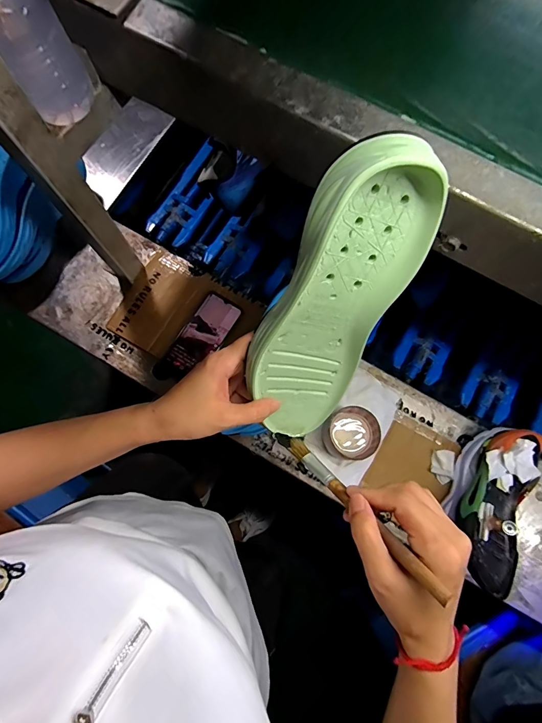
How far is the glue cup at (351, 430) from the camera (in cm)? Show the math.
Edges: (321, 433), (381, 433)
Actual size ~ 9.7 cm
Size in the image = 381 - 321 = 60 px
Focal length ~ 360 px
Distance = focal length * actual size / size in the image = 360 * 9.7 / 60 = 58.2 cm
